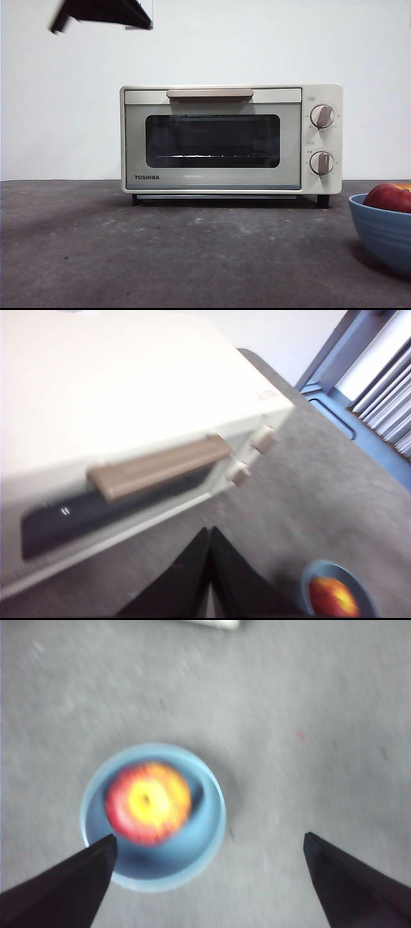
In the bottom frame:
In the gripper's frame, the blue bowl at pixel [193, 861] sits relative to its pointing line, up or down, at 0.086 m down.
Right now, the apple at pixel [148, 803] is 0.124 m from the gripper tips.
To grasp the blue bowl at pixel [193, 861], the jaws have to slide left.
The fingertips would come level with the blue bowl at pixel [193, 861] after a forward move of 0.098 m.
